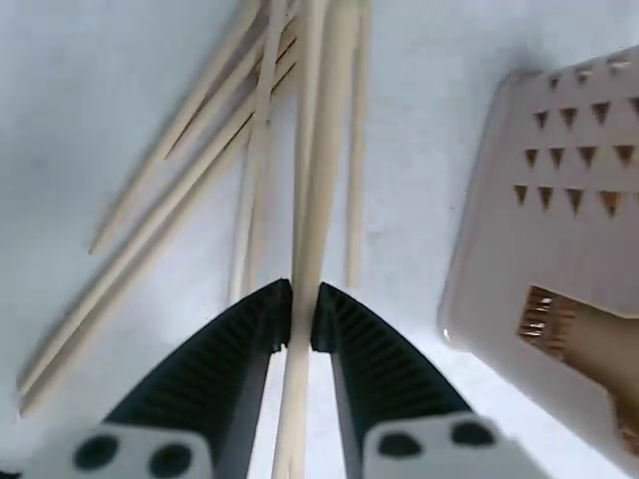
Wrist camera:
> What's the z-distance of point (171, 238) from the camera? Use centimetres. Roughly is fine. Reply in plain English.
The range from the camera to point (171, 238) is 20 centimetres.
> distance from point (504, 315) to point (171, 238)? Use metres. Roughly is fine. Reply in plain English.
The Euclidean distance from point (504, 315) to point (171, 238) measures 0.15 metres.
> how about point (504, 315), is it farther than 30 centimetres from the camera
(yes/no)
no
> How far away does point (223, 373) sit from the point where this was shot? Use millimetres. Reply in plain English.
Looking through the camera, point (223, 373) is about 97 millimetres away.
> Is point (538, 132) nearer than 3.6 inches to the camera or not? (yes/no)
no
